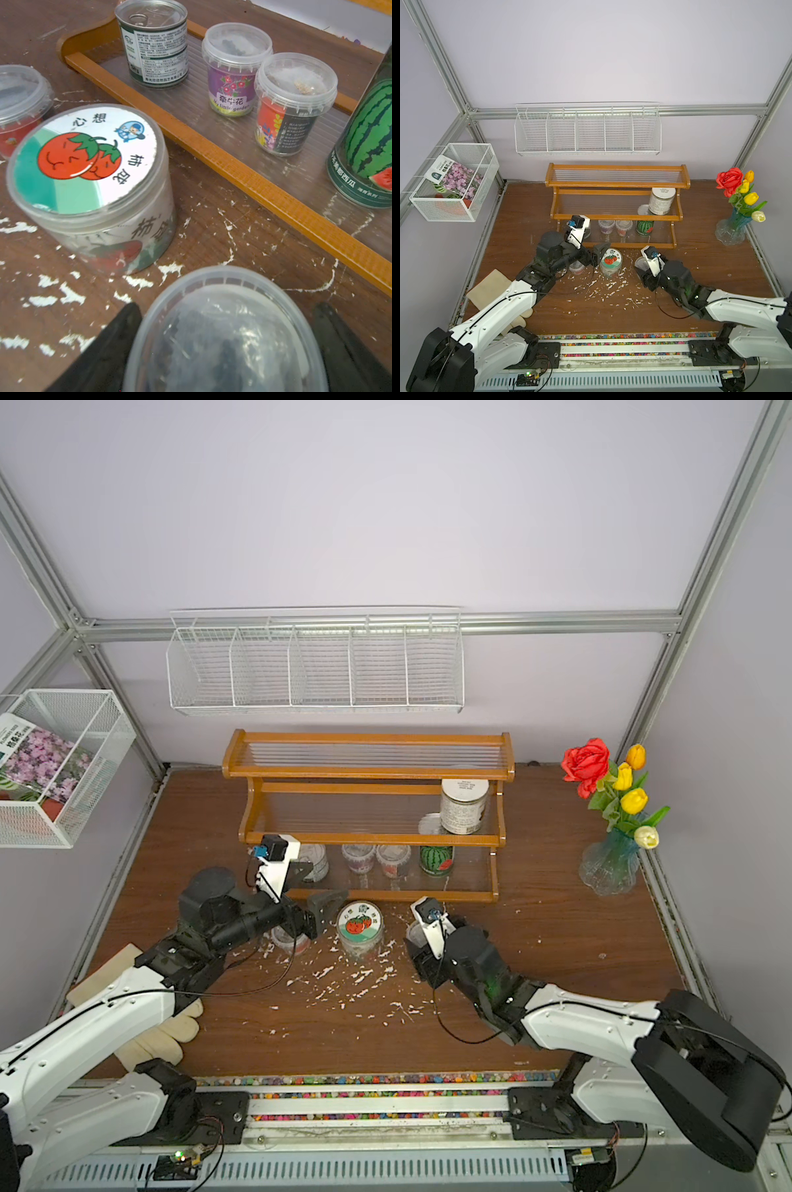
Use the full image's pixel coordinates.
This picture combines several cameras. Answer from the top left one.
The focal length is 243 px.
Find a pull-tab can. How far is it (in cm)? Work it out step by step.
Pixel: (151, 42)
Opposite edges: (123, 42), (185, 41)
Size in the image = sqrt((185 - 123)**2 + (42 - 41)**2) = 62 px
Real size ~ 6.6 cm
Distance from the camera = focal length * real size / size in the image = 243 * 6.6 / 62 = 25.9 cm
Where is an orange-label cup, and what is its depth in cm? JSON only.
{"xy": [291, 108], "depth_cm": 19.5}
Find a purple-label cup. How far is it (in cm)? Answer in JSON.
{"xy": [235, 71], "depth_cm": 22.4}
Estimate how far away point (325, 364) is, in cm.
6.6
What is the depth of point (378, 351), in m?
0.168
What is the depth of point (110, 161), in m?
0.135
